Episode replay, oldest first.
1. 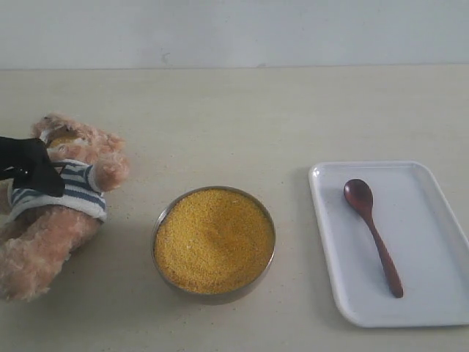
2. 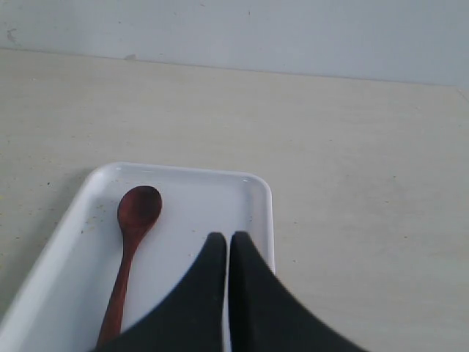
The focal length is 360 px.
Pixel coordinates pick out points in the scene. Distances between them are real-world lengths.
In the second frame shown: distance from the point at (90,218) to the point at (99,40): 416 mm
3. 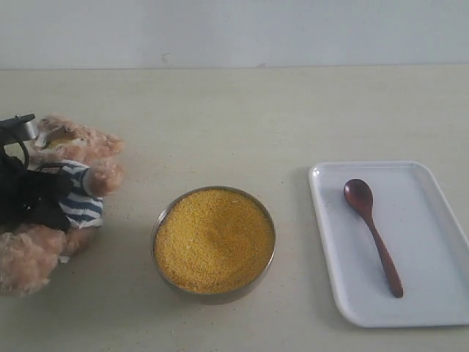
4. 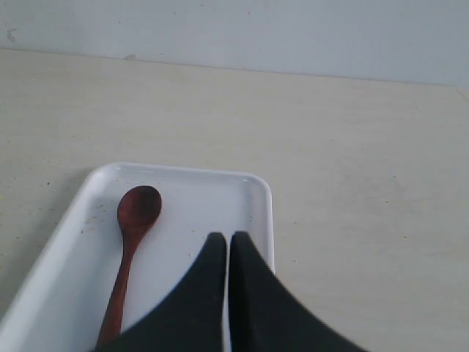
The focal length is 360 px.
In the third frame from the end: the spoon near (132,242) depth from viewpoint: 329 mm
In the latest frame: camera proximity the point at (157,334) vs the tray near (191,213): The point at (157,334)
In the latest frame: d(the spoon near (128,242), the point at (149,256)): 22 mm
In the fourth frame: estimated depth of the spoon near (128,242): 329 mm
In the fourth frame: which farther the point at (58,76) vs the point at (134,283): The point at (58,76)
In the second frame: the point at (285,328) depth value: 66 mm
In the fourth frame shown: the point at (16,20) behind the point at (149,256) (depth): 305 mm
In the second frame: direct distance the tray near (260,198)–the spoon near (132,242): 148 mm
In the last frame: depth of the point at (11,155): 433 mm
